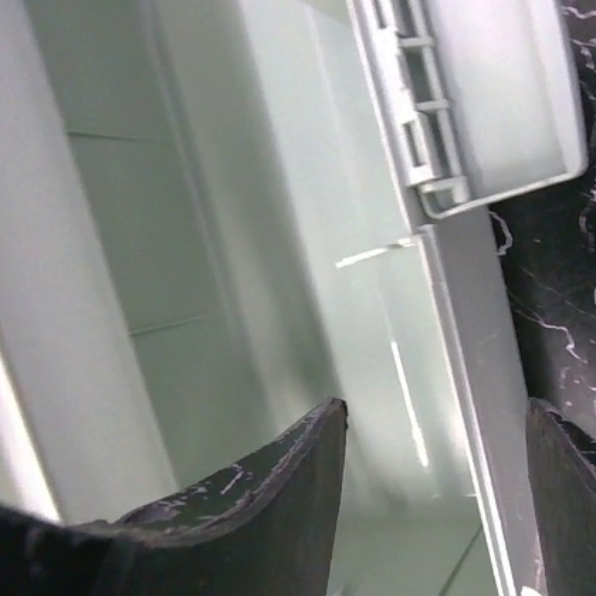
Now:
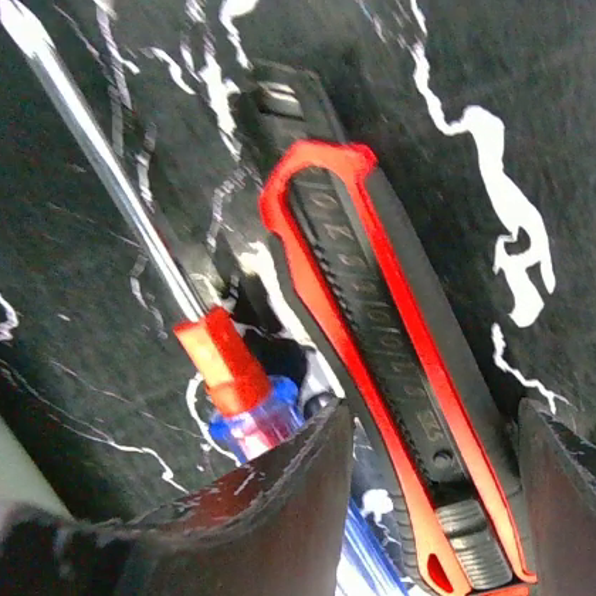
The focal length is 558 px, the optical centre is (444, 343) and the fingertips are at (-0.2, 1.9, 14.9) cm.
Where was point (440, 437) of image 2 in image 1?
out of view
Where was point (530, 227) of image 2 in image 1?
out of view
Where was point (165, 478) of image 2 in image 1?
[568, 349]
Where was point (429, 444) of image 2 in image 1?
out of view
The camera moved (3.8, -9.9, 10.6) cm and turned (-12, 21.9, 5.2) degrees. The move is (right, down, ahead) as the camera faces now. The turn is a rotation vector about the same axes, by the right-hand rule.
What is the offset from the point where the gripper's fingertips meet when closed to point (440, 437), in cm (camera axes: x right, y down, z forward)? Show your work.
Same point in image 1: out of view, so can't triangulate
Depth ~ 13.1 cm
Right of the camera = (x - centre x) * depth / focal length = (440 - 444) * 13.1 / 558 = -0.1 cm
Down from the camera = (y - centre y) * depth / focal length = (437 - 343) * 13.1 / 558 = 2.2 cm
From the fingertips = (right, down, depth) - fingertips = (-0.1, 2.2, 13.1) - (-0.2, 1.9, 14.9) = (0.1, 0.3, -1.8) cm
Is that point where the fingertips would close? maybe
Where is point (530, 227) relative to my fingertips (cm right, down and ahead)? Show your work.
Same point in image 1: out of view, so can't triangulate
Depth ~ 13.1 cm
Right of the camera = (x - centre x) * depth / focal length = (530 - 444) * 13.1 / 558 = 2.0 cm
Down from the camera = (y - centre y) * depth / focal length = (227 - 343) * 13.1 / 558 = -2.7 cm
From the fingertips = (right, down, depth) - fingertips = (2.0, -2.7, 13.1) - (-0.2, 1.9, 14.9) = (2.2, -4.6, -1.8) cm
Is that point where the fingertips would close? no
